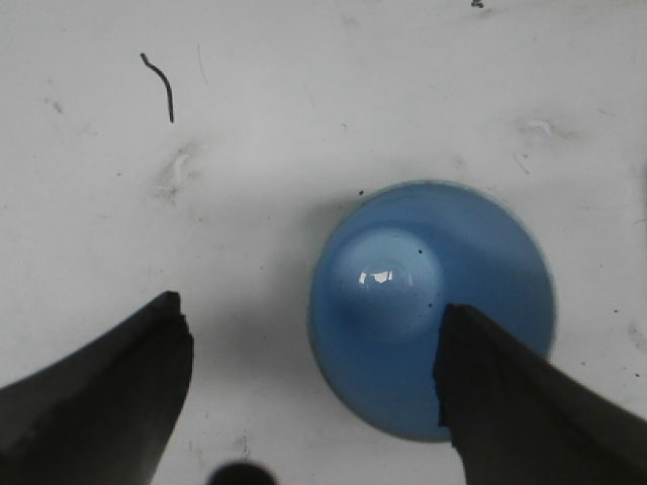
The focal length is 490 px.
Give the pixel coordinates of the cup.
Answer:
x=404, y=274
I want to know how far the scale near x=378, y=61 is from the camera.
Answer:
I don't see any scale in this image.
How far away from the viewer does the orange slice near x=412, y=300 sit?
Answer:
I don't see any orange slice in this image.
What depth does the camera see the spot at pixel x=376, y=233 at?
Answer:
The depth of the spot at pixel x=376, y=233 is 228 millimetres.
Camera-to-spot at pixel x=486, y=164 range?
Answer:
From the look of it, the spot at pixel x=486, y=164 is 237 millimetres from the camera.
